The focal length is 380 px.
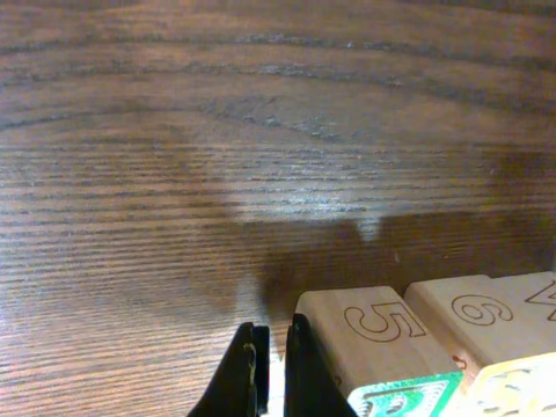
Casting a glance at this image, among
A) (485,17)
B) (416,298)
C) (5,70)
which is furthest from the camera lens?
(416,298)

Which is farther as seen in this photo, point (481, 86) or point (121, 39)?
point (481, 86)

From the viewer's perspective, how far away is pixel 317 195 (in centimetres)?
9.0

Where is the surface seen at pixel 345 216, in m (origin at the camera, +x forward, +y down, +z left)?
(0.096, 0.002, -0.017)

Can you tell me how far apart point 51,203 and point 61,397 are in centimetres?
5.9

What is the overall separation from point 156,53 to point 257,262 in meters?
0.053

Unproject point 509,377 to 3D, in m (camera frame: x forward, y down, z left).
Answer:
(0.096, 0.043, -0.058)

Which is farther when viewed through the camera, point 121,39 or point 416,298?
point 416,298

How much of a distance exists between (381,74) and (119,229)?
0.212ft

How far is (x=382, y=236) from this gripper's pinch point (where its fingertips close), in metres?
0.043

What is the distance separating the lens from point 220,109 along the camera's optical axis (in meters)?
0.074

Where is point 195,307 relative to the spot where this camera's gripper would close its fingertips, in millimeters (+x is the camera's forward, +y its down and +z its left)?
(1, -8, 17)

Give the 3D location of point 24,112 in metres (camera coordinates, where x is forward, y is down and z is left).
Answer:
(0.064, -0.017, 0.044)

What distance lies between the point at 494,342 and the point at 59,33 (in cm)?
11.6

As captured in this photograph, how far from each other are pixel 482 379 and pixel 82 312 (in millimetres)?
98

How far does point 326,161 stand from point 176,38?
0.133 ft

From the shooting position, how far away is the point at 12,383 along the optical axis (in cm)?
9.1

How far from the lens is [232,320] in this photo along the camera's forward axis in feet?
0.333

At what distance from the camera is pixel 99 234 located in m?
0.078

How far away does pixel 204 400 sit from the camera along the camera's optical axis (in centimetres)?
6.1

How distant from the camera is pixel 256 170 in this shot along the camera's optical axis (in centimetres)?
8.2

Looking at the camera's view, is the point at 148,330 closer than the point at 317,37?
No

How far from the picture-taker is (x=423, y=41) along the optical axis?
3.12 inches

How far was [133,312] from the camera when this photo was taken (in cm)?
9.1

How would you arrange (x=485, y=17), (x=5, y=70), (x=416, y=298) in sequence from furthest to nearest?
(x=416, y=298) > (x=485, y=17) > (x=5, y=70)

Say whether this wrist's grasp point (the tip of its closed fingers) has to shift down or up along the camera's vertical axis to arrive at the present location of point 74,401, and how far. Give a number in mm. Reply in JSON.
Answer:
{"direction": "down", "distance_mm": 19}

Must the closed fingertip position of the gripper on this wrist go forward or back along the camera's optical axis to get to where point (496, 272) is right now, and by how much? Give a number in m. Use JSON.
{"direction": "forward", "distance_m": 0.031}
